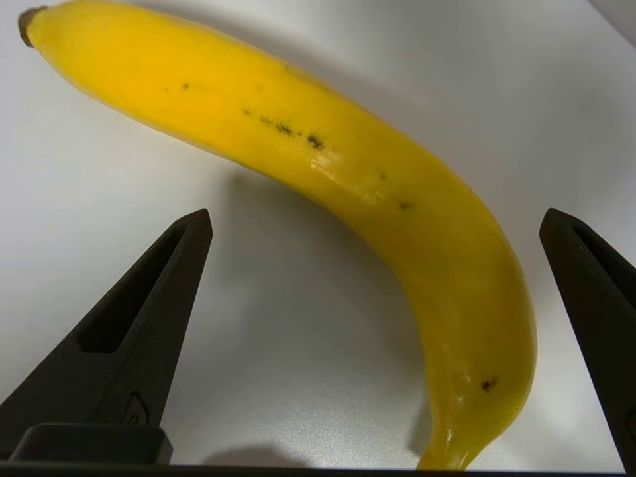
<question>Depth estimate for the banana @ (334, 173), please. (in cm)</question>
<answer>approximately 11.9 centimeters</answer>
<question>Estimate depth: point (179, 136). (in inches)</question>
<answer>approximately 5.2 inches</answer>
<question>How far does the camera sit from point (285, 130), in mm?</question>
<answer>approximately 118 millimeters</answer>
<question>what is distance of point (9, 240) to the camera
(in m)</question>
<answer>approximately 0.161 meters</answer>
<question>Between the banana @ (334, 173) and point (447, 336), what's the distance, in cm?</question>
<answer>approximately 5.6 centimeters</answer>
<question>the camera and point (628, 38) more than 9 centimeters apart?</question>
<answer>yes</answer>
